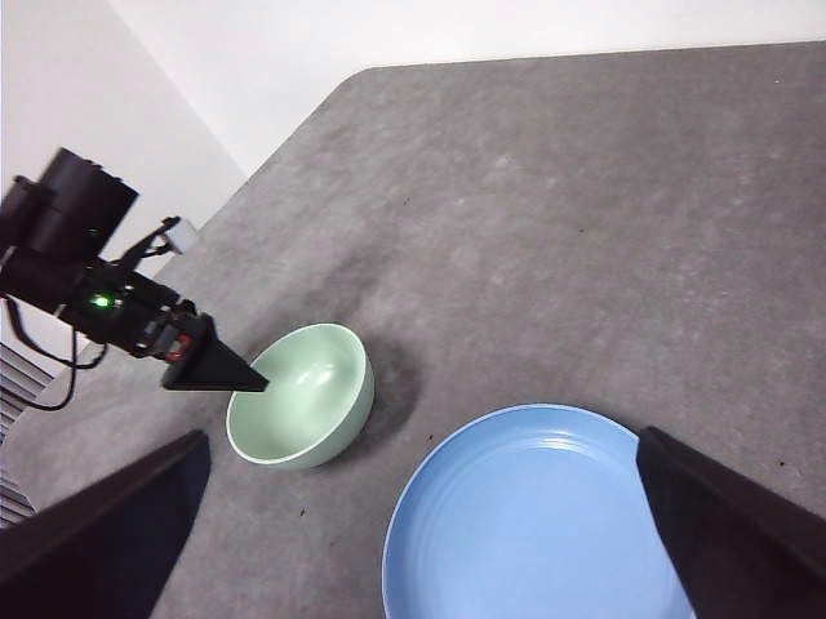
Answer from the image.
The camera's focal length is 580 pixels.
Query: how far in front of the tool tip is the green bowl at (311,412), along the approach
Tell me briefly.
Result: That'd be 36.2 cm.
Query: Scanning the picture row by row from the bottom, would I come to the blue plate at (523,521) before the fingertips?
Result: Yes.
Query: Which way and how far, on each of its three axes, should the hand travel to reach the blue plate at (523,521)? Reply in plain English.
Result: To get to the blue plate: 6.7 cm right, 20.5 cm down and 21.0 cm forward.
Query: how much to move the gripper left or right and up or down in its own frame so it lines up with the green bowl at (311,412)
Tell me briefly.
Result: Shift 10.3 cm left and 21.2 cm down.
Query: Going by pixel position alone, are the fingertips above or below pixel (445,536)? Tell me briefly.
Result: In the camera image, the fingertips are above pixel (445,536).
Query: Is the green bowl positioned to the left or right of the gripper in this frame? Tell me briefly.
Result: Confirmed: left.
